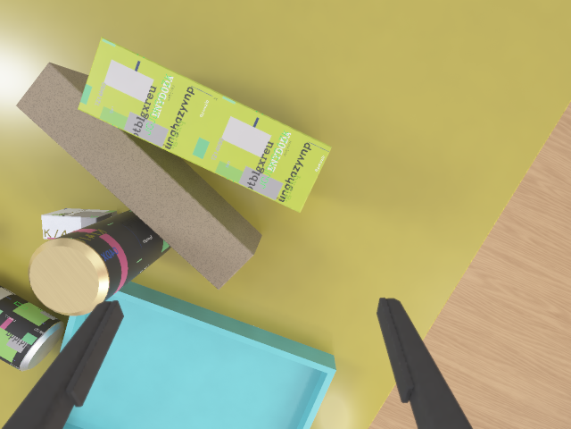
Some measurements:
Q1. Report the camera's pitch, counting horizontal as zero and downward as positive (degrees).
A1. 79°

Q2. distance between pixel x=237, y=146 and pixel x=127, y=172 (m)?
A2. 0.11 m

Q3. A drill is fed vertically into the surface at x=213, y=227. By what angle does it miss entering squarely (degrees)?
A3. 0°

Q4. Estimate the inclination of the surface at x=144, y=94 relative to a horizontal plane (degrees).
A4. 0°

